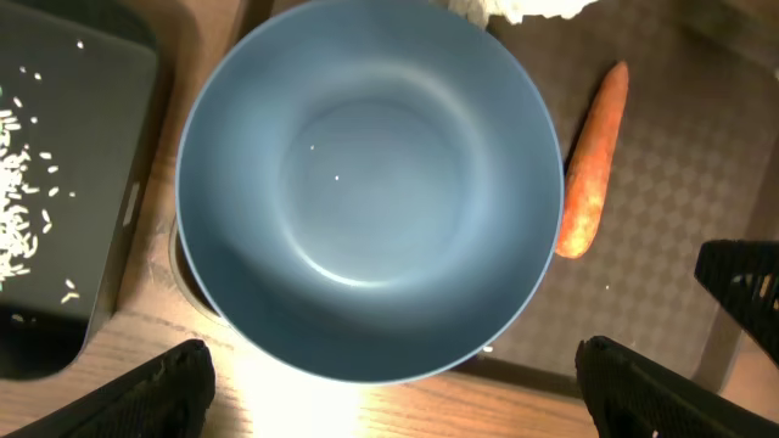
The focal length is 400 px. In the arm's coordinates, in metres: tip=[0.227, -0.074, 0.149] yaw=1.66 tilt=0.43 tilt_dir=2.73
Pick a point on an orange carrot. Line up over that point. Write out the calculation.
Orange carrot: at (588, 169)
Going straight down, the gripper lands at: (336, 254)
Offset right in the picture ~ 0.159 m
Offset up in the picture ~ 0.055 m
Picture right, in the arm's axes = (cos(yaw), sin(yaw)) = (cos(1.66), sin(1.66)) = (-0.089, 0.996)
Picture up, in the arm's axes = (-sin(yaw), cos(yaw)) = (-0.996, -0.089)
Move = offset right * picture right + offset up * picture up = 0.159 * (-0.089, 0.996) + 0.055 * (-0.996, -0.089) = (-0.069, 0.153) m
Goal = tip + move = (0.227, -0.074) + (-0.069, 0.153) = (0.158, 0.079) m
Distance to move = sqrt((-0.069)**2 + 0.153**2) = 0.168 m
Lined up before moving (within 0.02 m)? 0.168 >= 0.02, so no
